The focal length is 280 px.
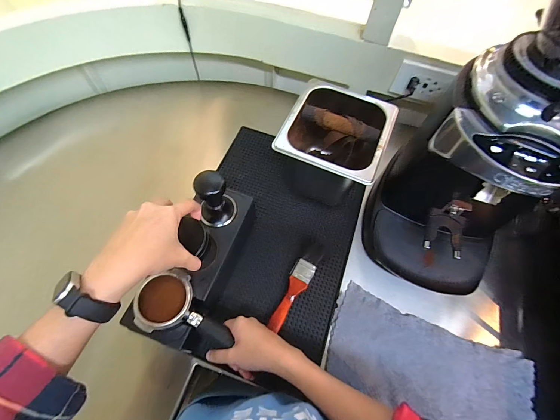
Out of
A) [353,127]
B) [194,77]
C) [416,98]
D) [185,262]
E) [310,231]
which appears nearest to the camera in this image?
[185,262]

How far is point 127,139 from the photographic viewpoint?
2.603 feet

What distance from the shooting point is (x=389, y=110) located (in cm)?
47.0

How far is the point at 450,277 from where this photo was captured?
18.22 inches

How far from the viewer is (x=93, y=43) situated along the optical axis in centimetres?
59.5

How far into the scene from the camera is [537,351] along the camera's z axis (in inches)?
19.12

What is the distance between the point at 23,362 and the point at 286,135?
0.38 m

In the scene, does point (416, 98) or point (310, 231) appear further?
point (416, 98)

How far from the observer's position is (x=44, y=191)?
697 millimetres

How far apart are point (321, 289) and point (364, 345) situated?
0.11m

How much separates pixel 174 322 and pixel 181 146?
619 mm

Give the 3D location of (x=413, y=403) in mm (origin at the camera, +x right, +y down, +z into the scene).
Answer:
(192, 279, 408)

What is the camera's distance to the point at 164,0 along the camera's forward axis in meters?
0.61

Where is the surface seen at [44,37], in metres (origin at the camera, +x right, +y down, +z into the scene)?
(-0.455, -0.333, 0.546)

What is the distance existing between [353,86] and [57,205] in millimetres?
780

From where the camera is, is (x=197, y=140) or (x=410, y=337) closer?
(x=410, y=337)

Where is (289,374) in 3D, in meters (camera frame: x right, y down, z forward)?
(0.011, 0.190, 0.327)

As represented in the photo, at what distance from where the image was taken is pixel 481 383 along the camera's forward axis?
427 mm

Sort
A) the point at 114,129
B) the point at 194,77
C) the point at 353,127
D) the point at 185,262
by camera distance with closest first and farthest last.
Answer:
the point at 185,262, the point at 353,127, the point at 194,77, the point at 114,129

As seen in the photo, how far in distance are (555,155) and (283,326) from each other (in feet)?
1.36

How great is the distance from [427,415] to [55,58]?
931mm

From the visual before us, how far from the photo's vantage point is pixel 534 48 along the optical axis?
0.31m

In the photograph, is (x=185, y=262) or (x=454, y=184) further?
(x=454, y=184)
